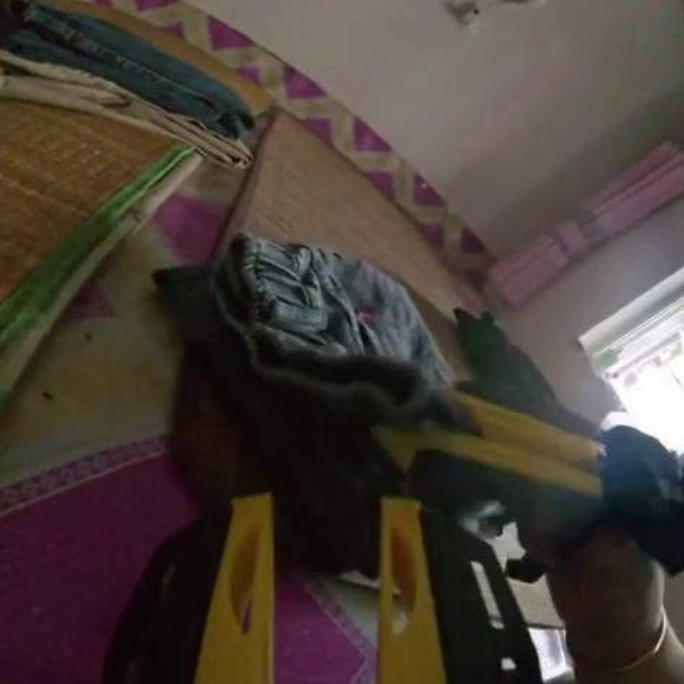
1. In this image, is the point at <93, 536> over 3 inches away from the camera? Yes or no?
Yes
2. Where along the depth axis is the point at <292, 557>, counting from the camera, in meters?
~0.211 meters
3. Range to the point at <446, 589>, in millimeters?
~75 millimeters
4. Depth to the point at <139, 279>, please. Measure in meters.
~0.315 meters
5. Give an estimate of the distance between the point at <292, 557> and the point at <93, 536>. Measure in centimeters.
~11.4 centimeters
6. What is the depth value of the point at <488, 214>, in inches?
~87.4 inches
